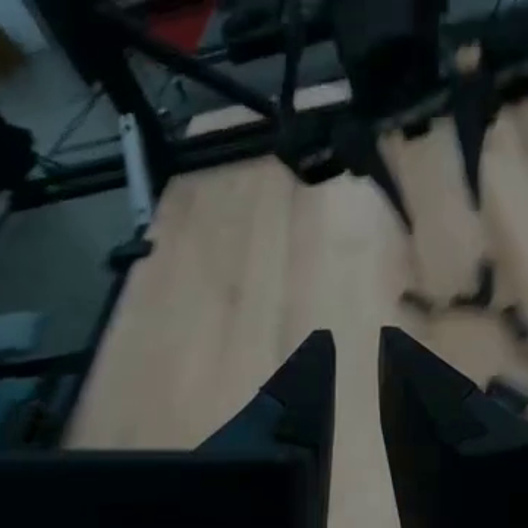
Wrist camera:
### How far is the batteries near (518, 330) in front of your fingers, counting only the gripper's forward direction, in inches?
Moving straight along its axis, the tool tip reaches the level of the batteries near (518, 330) after 9.4 inches.

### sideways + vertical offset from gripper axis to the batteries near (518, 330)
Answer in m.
To line the gripper up with the batteries near (518, 330) in its own frame, it should move 0.161 meters right and 0.125 meters down.

